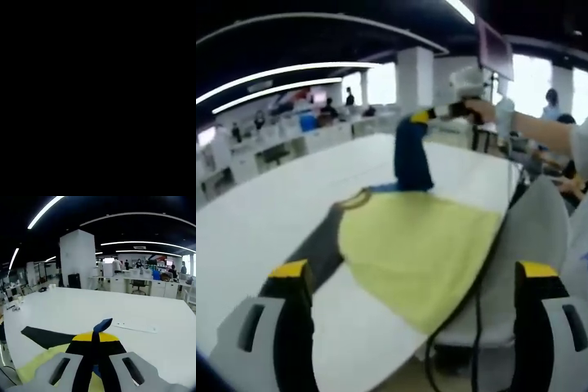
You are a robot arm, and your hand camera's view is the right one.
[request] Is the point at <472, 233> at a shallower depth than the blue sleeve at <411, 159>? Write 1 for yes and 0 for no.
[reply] 1
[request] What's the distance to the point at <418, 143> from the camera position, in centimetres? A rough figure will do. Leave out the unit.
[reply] 43
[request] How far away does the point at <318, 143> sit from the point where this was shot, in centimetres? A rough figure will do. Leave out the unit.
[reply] 233
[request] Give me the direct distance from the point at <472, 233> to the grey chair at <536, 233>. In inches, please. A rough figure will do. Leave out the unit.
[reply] 6
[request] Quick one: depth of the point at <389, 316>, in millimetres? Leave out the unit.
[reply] 242
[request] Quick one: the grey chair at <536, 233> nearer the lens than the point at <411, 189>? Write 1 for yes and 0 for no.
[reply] 1
